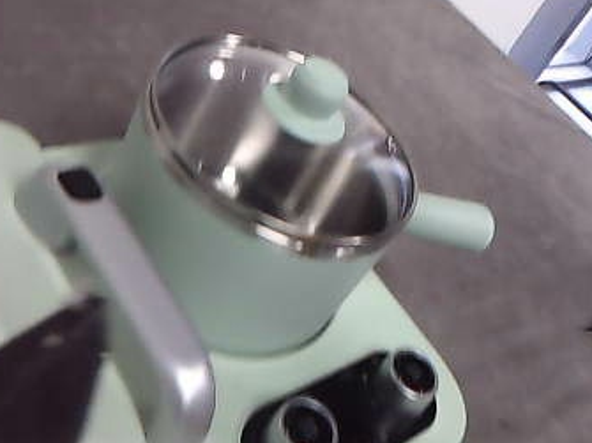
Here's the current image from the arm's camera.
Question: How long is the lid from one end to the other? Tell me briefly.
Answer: Maybe 0.151 m.

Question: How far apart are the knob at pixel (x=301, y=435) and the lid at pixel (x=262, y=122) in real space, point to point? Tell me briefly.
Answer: roughly 0.152 m

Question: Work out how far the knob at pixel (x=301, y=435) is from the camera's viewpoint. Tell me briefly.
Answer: About 0.376 m from the camera.

